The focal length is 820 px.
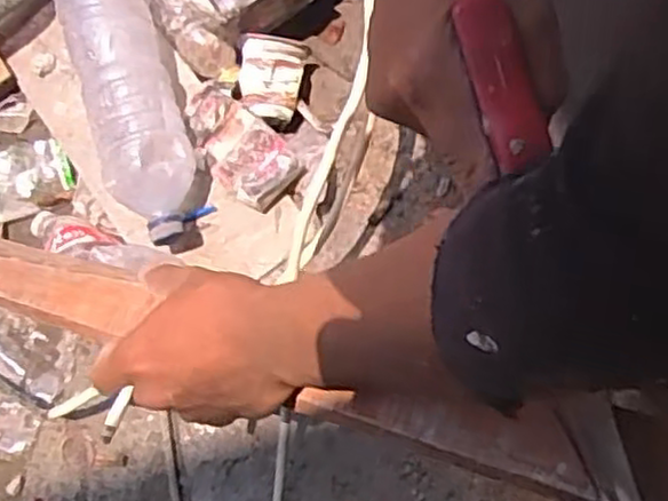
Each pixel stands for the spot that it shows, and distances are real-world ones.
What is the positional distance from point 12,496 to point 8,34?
17.59 inches

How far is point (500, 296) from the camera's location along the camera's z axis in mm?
257

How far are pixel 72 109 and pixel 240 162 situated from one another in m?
0.179

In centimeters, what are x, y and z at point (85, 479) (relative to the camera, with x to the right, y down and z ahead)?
(-21.9, 20.0, 72.5)

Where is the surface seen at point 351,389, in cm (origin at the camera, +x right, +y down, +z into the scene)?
(1.0, 7.9, 48.1)

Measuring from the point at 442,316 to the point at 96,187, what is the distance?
56.6 cm

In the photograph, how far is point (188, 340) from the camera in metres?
0.447

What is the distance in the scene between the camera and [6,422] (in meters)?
0.734

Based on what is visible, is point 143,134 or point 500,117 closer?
point 500,117

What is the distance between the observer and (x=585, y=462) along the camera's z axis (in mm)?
451

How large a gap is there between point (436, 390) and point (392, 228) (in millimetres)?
322

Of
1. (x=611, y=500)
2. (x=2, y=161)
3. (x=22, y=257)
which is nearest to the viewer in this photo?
(x=611, y=500)

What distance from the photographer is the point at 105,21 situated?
719 mm

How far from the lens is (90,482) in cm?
72.4

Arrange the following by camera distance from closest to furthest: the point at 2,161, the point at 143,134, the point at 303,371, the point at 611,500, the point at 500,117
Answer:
the point at 500,117
the point at 303,371
the point at 611,500
the point at 143,134
the point at 2,161

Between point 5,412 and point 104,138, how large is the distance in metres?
0.268

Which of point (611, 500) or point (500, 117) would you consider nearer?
point (500, 117)

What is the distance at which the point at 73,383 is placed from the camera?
74.4 centimetres

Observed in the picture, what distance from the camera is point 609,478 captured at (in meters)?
0.441

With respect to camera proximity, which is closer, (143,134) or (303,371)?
(303,371)

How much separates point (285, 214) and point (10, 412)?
0.309m

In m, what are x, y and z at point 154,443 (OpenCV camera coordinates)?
(-0.159, 0.169, 0.731)

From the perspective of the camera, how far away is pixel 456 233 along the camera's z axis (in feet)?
0.922
